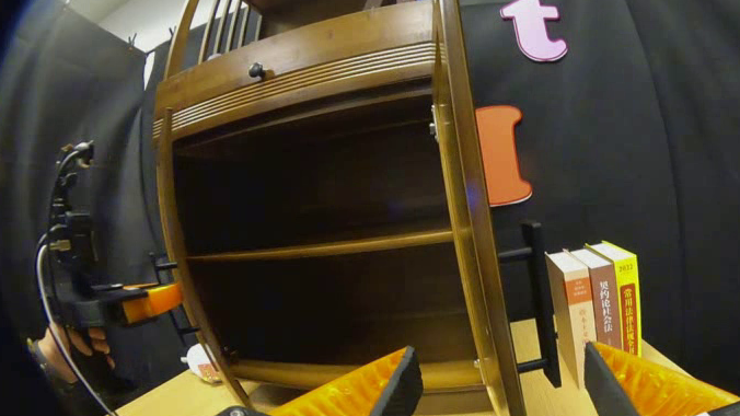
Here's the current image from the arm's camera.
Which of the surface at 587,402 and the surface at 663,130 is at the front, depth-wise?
The surface at 587,402

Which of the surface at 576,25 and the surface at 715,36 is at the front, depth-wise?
The surface at 715,36

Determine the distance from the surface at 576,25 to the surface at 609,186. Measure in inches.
25.4 inches

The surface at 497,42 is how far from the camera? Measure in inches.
37.4 inches

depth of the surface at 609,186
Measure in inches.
33.5 inches

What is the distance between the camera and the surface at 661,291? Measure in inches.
30.6 inches

